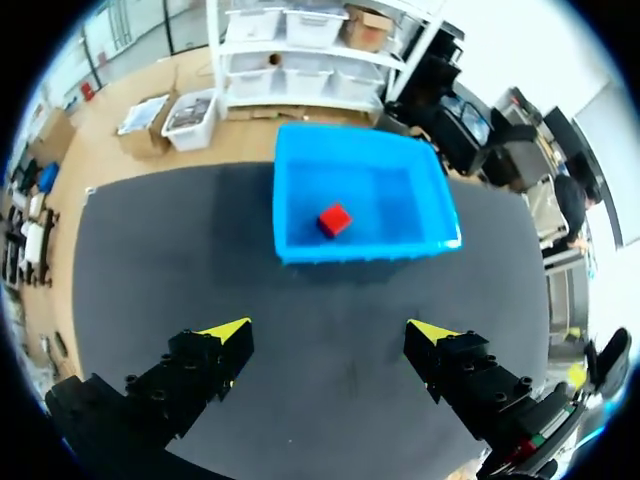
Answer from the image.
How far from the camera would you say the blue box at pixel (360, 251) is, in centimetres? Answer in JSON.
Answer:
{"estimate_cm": 20.2}
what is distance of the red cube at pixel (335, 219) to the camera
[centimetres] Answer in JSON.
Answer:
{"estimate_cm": 25.0}
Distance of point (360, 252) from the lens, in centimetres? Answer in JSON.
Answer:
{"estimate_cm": 20.2}
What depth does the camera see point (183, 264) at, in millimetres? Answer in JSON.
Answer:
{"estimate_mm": 223}
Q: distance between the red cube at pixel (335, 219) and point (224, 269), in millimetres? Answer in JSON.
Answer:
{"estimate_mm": 149}
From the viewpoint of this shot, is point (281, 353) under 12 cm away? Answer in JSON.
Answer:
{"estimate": false}
